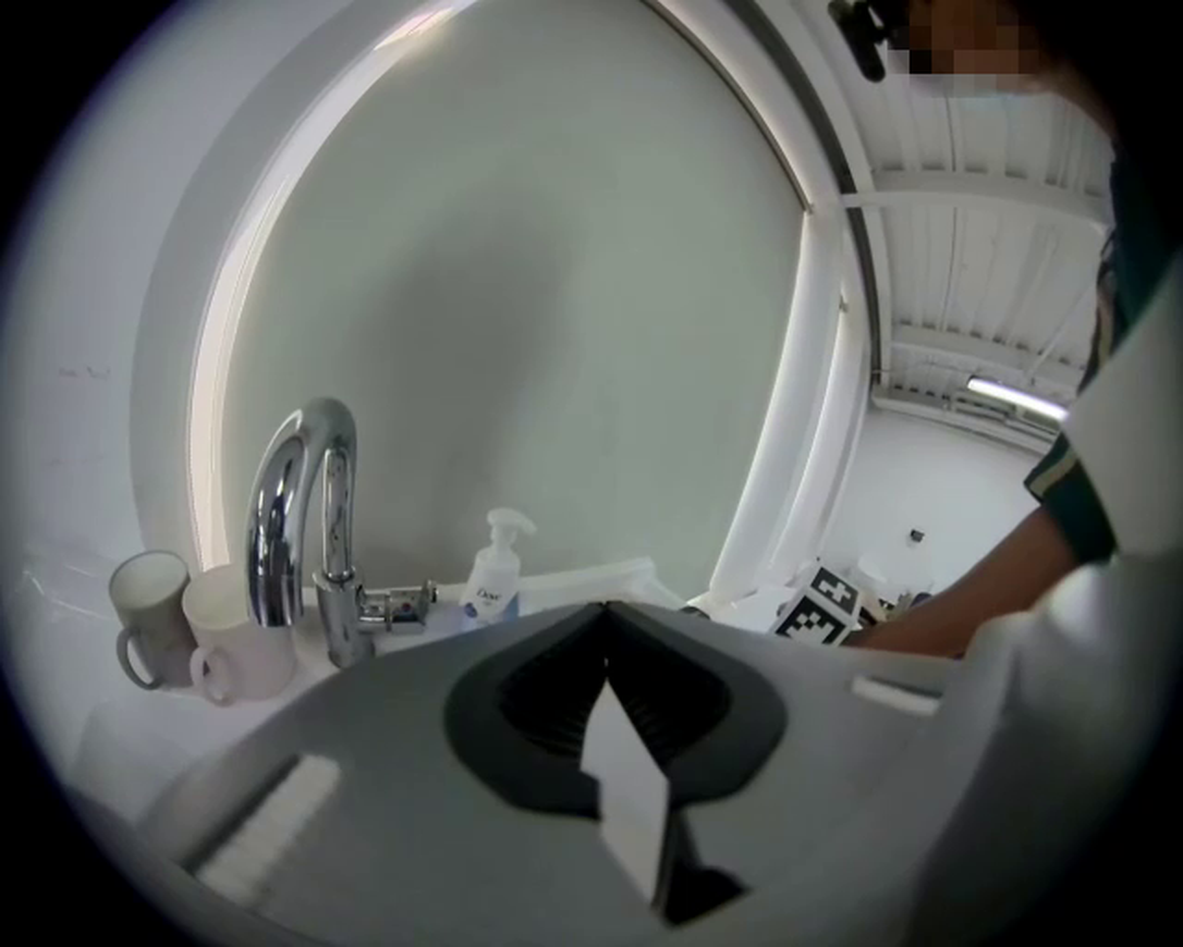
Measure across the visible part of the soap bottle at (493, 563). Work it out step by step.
Physical size ≈ 4.5 cm
Edge pixels: (476, 558), (520, 573)
Size in the image = √((520 − 476)² + (573 − 558)²) = 46 px
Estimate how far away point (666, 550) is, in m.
0.858
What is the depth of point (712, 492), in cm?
94.5
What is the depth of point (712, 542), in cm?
107.2
